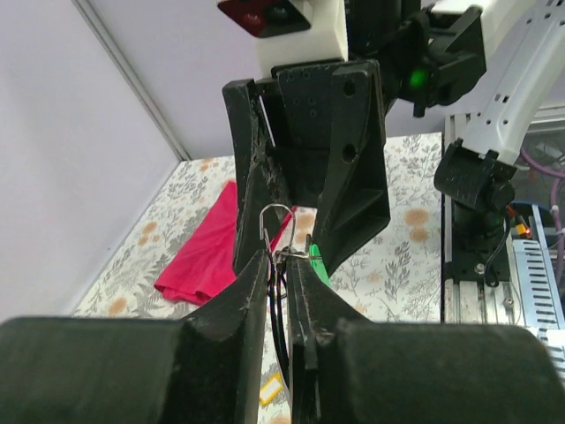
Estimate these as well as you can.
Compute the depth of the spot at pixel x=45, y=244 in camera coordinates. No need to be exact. About 70 centimeters.
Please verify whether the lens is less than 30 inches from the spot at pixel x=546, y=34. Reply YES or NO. YES.
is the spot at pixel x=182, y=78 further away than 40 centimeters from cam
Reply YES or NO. YES.
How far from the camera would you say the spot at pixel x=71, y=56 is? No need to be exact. About 75 centimeters.
